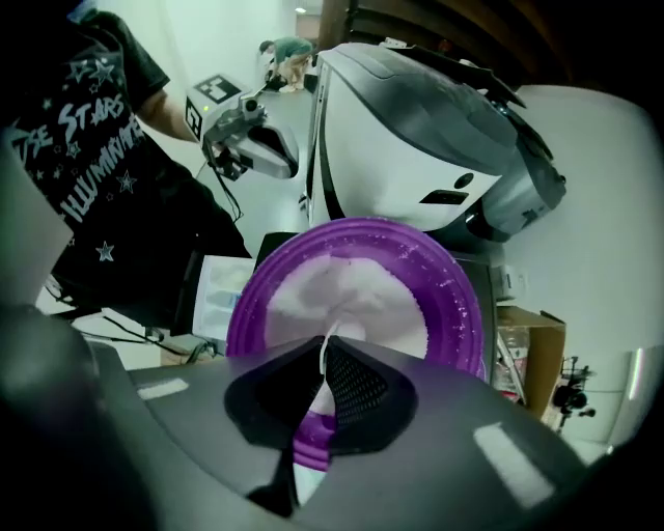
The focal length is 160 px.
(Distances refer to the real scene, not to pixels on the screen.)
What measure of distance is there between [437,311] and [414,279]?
0.118 feet

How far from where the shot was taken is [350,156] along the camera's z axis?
1.013 ft

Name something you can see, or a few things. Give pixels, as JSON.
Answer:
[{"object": "thin white scoop handle", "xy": [322, 352]}]

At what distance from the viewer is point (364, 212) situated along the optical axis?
399mm

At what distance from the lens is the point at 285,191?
1282 mm

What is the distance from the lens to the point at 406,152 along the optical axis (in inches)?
8.98

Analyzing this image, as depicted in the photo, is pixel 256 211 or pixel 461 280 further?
pixel 256 211

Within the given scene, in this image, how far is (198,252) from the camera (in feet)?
0.874

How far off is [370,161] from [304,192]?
105.0 cm

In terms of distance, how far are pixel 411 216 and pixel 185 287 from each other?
560 mm

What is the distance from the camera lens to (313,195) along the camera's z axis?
64.9 cm

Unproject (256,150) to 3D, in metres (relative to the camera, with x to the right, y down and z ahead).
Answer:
(-0.094, -0.142, 0.166)

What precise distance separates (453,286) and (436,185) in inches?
11.81

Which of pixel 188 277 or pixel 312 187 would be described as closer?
pixel 188 277

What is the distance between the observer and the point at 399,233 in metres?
0.102

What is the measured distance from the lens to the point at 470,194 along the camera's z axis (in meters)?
0.319

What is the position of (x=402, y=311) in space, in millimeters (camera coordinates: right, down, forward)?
(72, 50, 144)

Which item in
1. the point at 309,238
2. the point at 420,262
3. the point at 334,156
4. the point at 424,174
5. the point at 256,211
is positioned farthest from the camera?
the point at 256,211
